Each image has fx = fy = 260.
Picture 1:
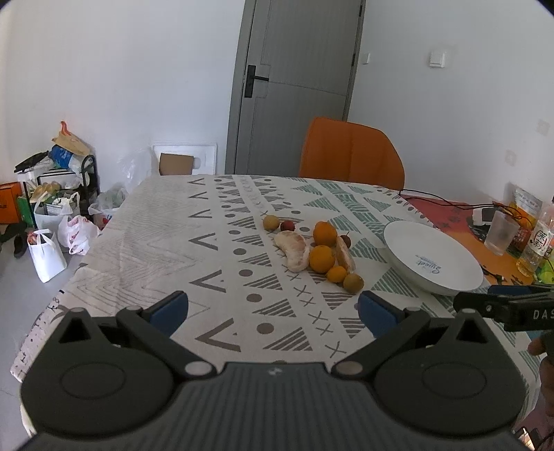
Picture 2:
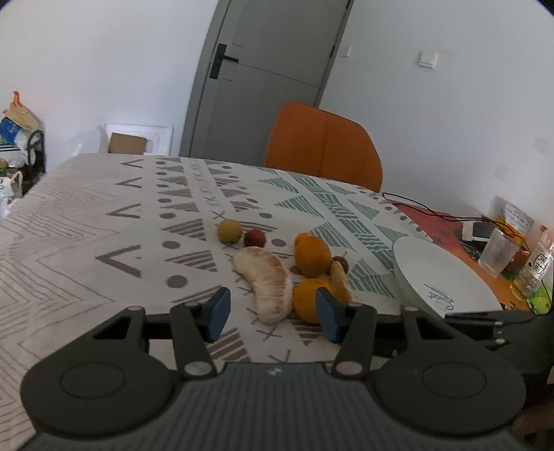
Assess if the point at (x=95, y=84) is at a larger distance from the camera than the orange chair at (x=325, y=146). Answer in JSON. {"estimate": true}
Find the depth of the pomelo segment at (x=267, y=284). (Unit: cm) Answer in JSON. {"estimate_cm": 22.3}
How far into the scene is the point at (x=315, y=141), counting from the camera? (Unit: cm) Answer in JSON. {"estimate_cm": 82.6}
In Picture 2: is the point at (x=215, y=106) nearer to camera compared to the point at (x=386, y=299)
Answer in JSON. {"estimate": false}
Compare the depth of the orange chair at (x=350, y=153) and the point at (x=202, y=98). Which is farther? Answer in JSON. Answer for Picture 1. {"estimate": "point at (x=202, y=98)"}
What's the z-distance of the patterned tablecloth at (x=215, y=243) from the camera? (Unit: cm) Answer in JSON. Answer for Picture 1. {"estimate_cm": 38.3}
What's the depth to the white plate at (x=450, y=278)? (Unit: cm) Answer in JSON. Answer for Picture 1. {"estimate_cm": 37.1}
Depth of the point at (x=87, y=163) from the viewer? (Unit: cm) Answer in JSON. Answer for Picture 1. {"estimate_cm": 139.4}
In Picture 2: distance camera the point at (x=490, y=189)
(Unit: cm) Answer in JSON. {"estimate_cm": 68.9}
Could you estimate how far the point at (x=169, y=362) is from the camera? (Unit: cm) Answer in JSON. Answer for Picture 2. {"estimate_cm": 14.5}
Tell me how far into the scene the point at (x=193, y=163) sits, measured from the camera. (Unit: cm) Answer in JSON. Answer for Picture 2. {"estimate_cm": 45.0}
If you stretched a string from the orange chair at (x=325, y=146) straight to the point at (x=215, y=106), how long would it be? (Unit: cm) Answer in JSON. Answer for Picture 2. {"estimate_cm": 96.7}
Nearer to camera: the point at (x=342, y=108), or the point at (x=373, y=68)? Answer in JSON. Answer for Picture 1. {"estimate": "point at (x=373, y=68)"}
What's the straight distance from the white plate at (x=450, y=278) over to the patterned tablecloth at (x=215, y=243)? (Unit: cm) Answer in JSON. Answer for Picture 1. {"estimate_cm": 40.4}
